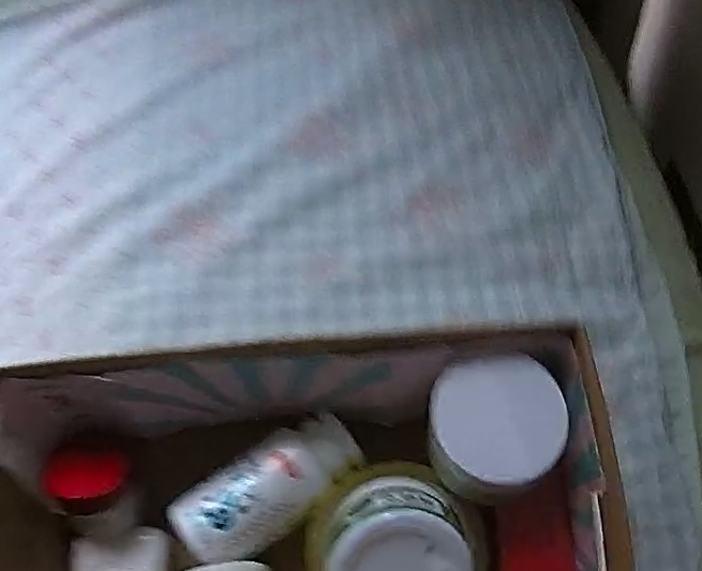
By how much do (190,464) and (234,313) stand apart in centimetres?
10.6

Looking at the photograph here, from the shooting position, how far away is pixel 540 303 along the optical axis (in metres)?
0.43

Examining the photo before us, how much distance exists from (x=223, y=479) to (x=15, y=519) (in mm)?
117

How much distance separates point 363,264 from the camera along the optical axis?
1.468 feet

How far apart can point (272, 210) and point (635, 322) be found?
265 millimetres

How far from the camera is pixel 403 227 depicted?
1.516 feet

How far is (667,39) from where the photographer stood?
2.335 ft

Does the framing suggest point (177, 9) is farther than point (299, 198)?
Yes

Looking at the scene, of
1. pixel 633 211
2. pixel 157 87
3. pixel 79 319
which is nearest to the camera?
pixel 79 319

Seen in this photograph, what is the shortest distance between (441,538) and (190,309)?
23.5 cm

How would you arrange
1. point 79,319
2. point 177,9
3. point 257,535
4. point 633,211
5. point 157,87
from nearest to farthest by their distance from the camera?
point 257,535 < point 79,319 < point 633,211 < point 157,87 < point 177,9

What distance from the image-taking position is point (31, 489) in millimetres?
319

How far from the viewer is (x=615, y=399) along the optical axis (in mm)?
396

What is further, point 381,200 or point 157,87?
point 157,87

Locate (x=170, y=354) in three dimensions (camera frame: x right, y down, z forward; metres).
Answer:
(-0.088, 0.033, 0.312)

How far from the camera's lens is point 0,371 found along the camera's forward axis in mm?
308

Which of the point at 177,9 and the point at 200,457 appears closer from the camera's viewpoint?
the point at 200,457

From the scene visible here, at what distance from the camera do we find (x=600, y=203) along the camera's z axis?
0.47 metres

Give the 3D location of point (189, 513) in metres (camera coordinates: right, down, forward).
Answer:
(-0.085, 0.120, 0.324)

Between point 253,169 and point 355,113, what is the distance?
96 mm

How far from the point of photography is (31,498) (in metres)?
0.32

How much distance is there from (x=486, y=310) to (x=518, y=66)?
9.81 inches

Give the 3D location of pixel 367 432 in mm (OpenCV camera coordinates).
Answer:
(10, 86, 381)
